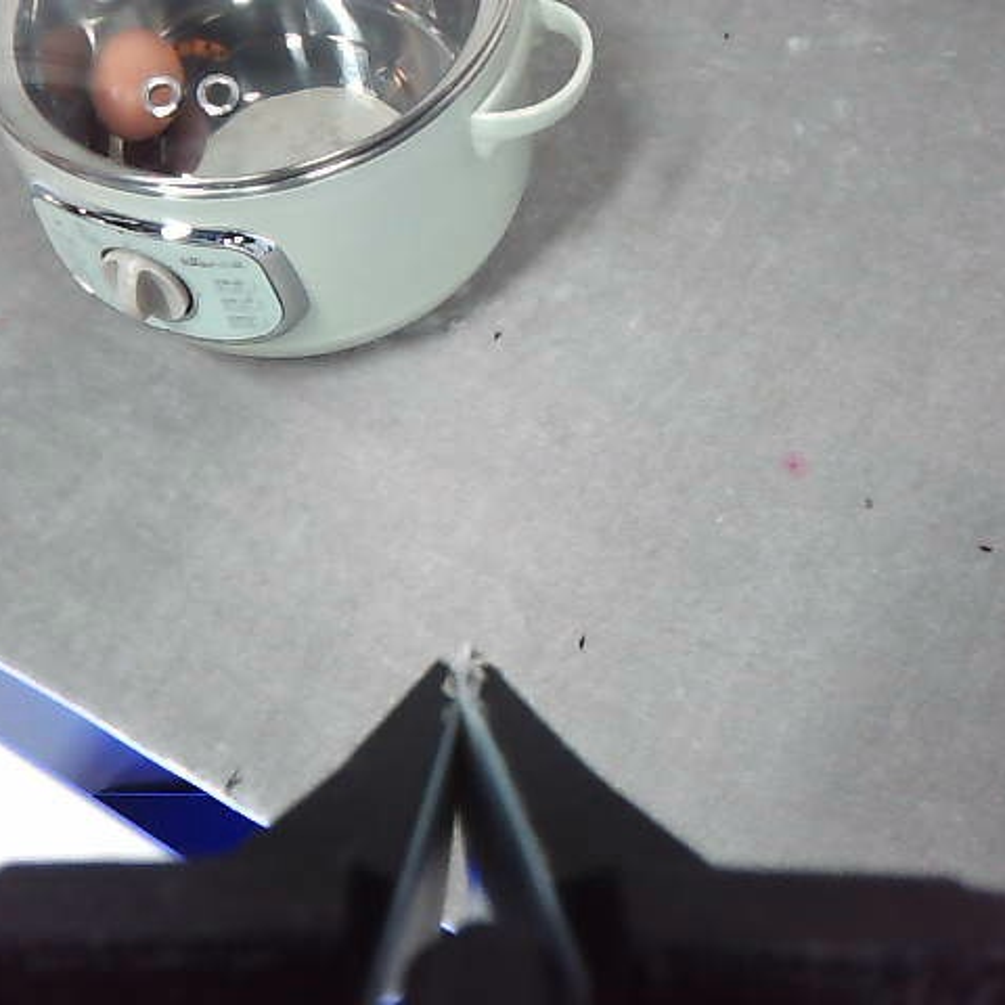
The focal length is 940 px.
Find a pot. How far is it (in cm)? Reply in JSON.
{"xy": [266, 176], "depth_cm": 35.6}
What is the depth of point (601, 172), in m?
0.513
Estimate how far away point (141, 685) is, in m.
0.419
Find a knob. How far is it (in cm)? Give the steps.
Pixel: (149, 292)
Edge pixels: (103, 268), (189, 311)
Size in pixels = sqrt((189 - 103)**2 + (311 - 268)**2) = 96 px
Actual size ~ 3.9 cm
Depth = focal length * actual size / size in pixels = 940 * 3.9 / 96 = 38.2 cm
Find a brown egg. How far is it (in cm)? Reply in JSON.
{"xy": [130, 57], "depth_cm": 44.7}
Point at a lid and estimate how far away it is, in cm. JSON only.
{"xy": [145, 95], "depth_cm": 44.7}
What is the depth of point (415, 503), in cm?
44.7
